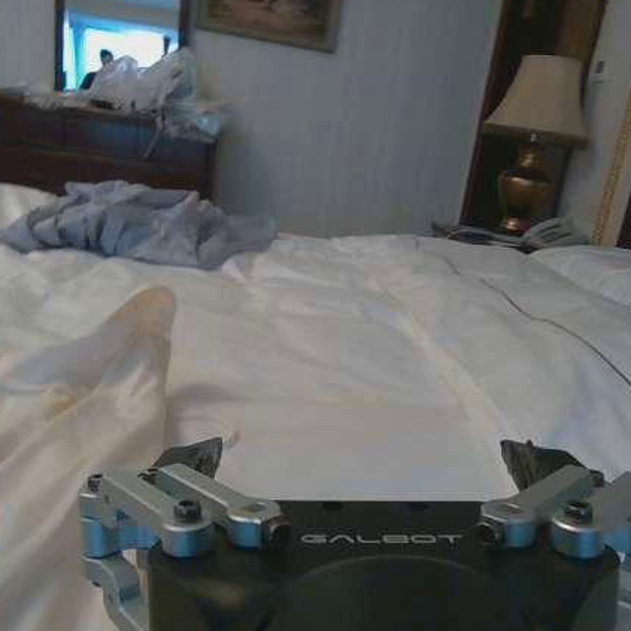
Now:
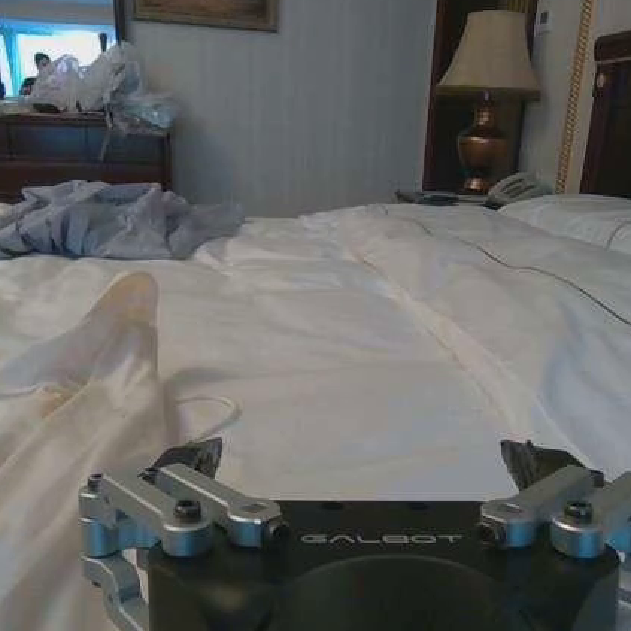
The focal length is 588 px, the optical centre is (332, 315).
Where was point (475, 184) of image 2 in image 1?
[511, 224]
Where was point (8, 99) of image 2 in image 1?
[67, 91]
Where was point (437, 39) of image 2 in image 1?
[491, 76]
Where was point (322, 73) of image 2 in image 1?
[373, 98]
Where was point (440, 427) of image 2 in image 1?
[435, 477]
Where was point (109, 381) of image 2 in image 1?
[117, 389]
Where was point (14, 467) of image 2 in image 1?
[10, 467]
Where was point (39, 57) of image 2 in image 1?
[104, 53]
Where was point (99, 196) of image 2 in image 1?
[138, 198]
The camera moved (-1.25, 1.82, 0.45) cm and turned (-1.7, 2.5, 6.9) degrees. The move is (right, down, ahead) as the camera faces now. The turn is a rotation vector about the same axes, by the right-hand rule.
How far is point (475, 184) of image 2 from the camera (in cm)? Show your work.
Match in image 1: (511, 224)
Lens distortion: small
Corrected for the turn = (511, 224) rotated by (1.7, -2.5, -6.9) degrees = (471, 188)
Parallax in x = 471 - 475 = -4 px, too small to triangulate
Estimated depth ~ 253.2 cm
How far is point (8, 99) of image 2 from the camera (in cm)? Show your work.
Match in image 1: (67, 91)
Lens distortion: small
Corrected for the turn = (67, 91) rotated by (1.7, -2.5, -6.9) degrees = (5, 102)
Parallax in x = 5 - 8 = -3 px, too small to triangulate
Estimated depth ~ 302.2 cm
